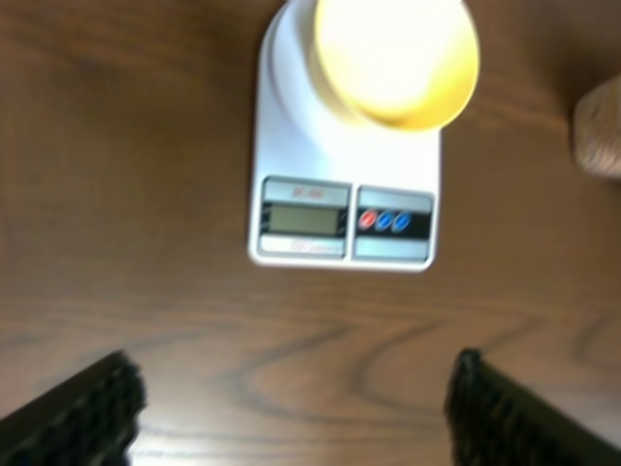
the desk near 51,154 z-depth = 272 mm
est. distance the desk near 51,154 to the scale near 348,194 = 207 mm
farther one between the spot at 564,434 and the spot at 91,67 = the spot at 91,67
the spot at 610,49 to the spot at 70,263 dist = 557 mm
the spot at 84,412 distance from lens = 73 mm
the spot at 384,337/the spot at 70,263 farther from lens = the spot at 384,337
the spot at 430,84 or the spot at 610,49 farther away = the spot at 610,49
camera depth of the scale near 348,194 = 318 mm
